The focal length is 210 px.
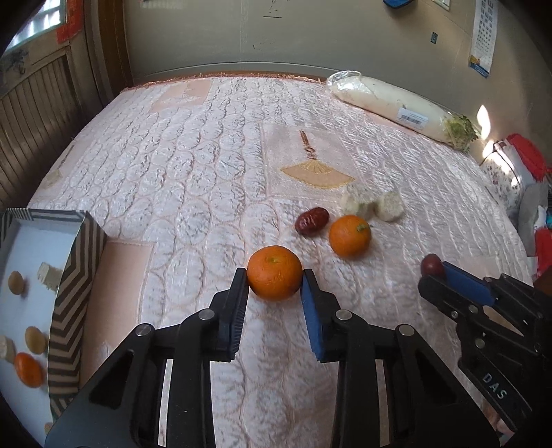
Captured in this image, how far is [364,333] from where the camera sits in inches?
2.58

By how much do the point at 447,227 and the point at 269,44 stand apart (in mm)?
643

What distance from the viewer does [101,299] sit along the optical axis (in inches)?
4.59

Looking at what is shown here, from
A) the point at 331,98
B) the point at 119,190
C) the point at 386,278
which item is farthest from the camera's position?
the point at 331,98

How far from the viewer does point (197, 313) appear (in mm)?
78

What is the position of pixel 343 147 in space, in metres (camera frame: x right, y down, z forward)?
(0.089, -0.098, 0.245)

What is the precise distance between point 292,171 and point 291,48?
1.797 ft

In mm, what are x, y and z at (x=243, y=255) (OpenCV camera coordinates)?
(-22, 22, 152)

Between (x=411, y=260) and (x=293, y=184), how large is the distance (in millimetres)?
132

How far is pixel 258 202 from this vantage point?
0.182 metres

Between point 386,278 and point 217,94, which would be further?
point 217,94

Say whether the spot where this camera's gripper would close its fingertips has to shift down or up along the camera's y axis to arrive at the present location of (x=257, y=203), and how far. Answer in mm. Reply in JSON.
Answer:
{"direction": "up", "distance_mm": 54}

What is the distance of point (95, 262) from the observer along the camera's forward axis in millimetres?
126

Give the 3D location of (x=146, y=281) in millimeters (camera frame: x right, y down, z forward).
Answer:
(-93, 41, 131)

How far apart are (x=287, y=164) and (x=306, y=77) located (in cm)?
34.7

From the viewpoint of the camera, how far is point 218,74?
0.388 meters

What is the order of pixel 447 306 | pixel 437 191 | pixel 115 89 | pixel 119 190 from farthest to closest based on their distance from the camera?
pixel 115 89 → pixel 437 191 → pixel 119 190 → pixel 447 306

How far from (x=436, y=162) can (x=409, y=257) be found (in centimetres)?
21.9

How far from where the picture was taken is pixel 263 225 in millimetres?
168

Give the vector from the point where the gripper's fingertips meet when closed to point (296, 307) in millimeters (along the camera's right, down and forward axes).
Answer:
(16, 20, 3)

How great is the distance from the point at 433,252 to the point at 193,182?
24.4cm

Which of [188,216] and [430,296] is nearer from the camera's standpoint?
[430,296]

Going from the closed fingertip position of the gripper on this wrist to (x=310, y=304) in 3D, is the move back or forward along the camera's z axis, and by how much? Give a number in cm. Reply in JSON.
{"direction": "back", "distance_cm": 4.0}

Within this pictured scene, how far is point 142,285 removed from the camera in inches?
5.08

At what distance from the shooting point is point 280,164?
213mm

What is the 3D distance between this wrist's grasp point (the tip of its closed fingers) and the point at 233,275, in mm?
30
